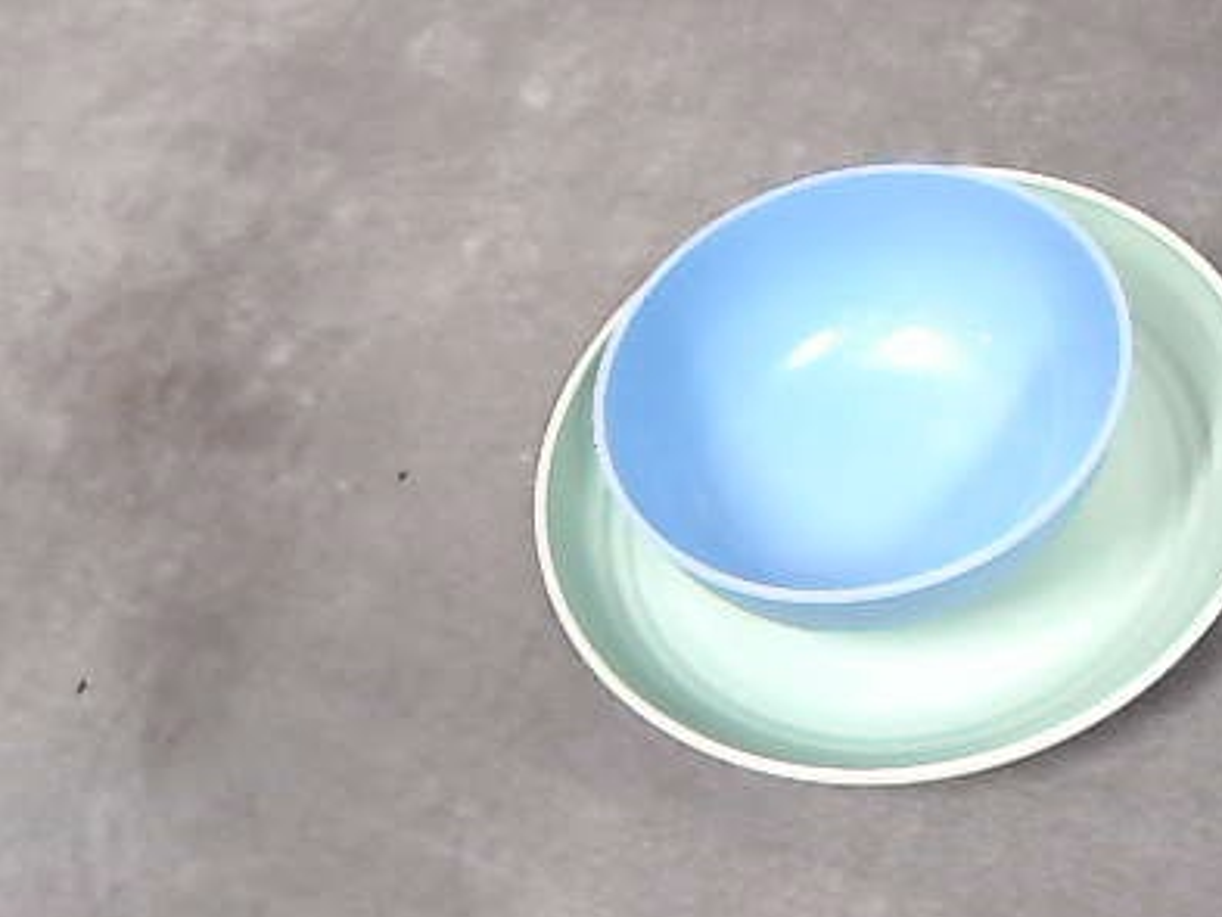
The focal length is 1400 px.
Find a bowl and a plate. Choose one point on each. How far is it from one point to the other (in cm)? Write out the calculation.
Bowl: at (862, 374), depth ≈ 43.0 cm
Plate: at (1036, 651), depth ≈ 37.1 cm
Gap across the image ≈ 9.4 cm
Depth gap = 43.0 − 37.1 = 5.9 cm
Straight-line distance = √(gap across the image² + depth gap²) = √(9.4² + 5.9²) = 11.1 cm
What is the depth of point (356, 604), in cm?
43.8
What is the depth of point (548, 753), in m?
0.397
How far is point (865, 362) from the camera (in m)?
0.431
